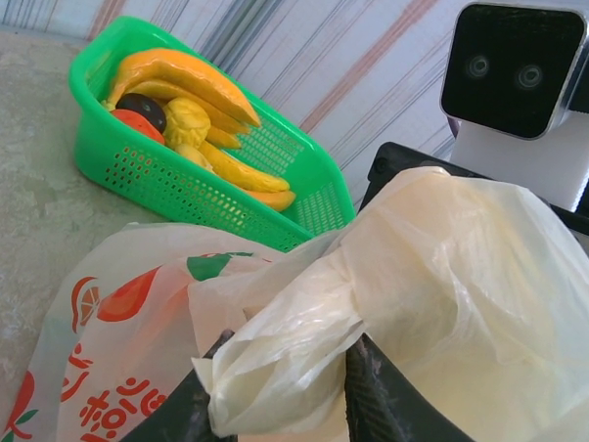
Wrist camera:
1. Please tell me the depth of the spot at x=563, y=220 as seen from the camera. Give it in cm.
It's about 14.3 centimetres away.
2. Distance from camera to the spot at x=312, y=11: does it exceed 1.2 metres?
No.
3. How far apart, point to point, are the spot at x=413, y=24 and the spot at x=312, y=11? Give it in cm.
Straight line: 20.0 centimetres.
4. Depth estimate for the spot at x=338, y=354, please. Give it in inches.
Approximately 3.1 inches.
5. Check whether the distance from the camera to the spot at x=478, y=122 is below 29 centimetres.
Yes.
